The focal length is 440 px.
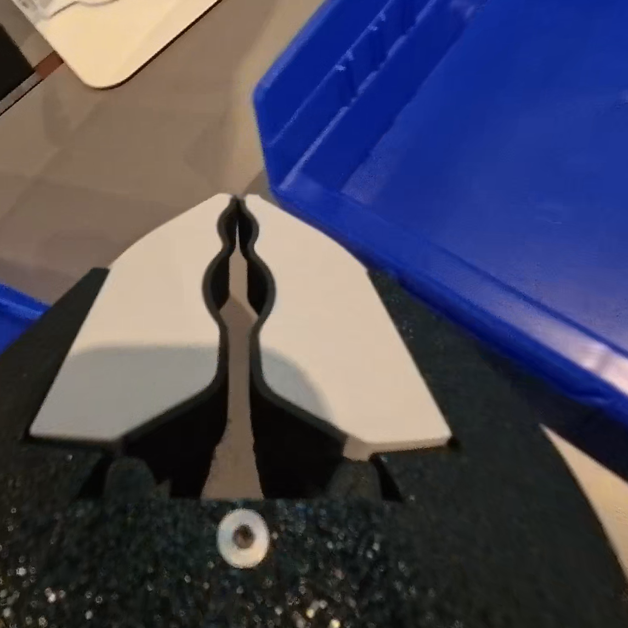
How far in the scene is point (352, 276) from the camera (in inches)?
3.84

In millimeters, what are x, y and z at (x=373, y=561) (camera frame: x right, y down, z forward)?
(5, 26, 56)

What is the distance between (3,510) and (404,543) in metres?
0.048

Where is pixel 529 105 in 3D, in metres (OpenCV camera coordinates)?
(0.111, -0.113, 0.239)

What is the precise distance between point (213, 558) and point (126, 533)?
10 mm

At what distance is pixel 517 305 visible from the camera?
0.171 m

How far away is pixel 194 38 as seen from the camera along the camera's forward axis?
28.3 cm

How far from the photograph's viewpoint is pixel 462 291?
17.6 centimetres

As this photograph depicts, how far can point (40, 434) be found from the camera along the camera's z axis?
6.3 centimetres

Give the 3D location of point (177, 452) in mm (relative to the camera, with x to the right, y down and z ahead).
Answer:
(-23, 21, 75)

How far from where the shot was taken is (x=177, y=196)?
25.9 centimetres

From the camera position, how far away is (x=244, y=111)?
0.265 meters

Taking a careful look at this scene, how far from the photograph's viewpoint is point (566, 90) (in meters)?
0.238

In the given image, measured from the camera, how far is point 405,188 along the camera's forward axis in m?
0.240

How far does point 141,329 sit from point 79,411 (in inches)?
0.71
